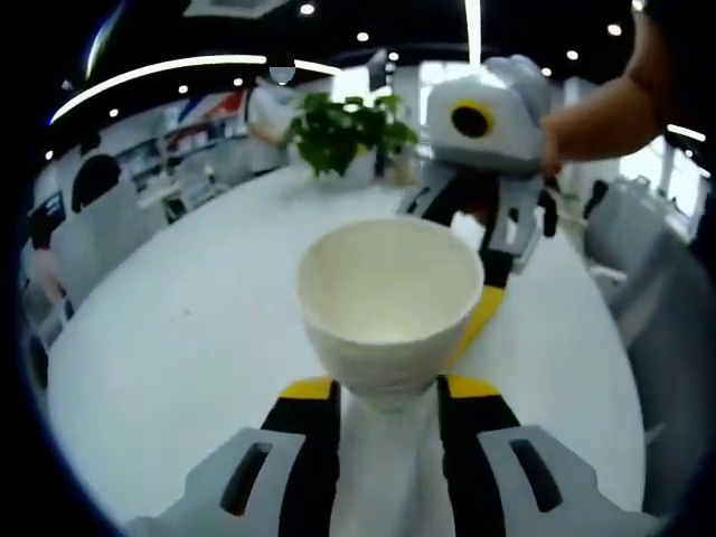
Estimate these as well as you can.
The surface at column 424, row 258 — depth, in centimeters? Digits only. 11.6
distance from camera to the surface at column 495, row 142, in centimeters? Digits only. 11.6
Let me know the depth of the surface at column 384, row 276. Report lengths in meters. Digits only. 0.125
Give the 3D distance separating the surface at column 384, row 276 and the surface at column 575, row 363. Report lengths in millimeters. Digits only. 233
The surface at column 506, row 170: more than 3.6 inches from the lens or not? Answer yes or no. Yes
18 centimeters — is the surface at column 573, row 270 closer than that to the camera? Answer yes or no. No
